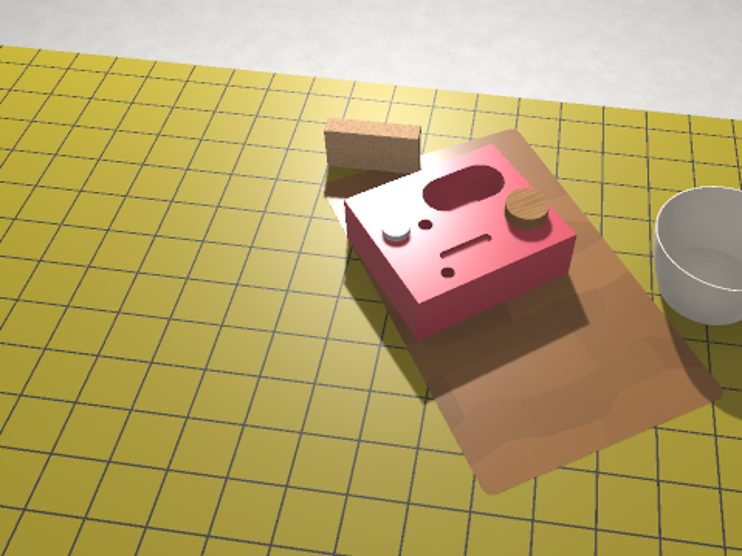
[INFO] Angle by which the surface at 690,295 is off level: 77°
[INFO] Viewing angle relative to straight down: 40°
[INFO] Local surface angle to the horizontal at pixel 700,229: 73°
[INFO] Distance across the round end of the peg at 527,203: 44 mm
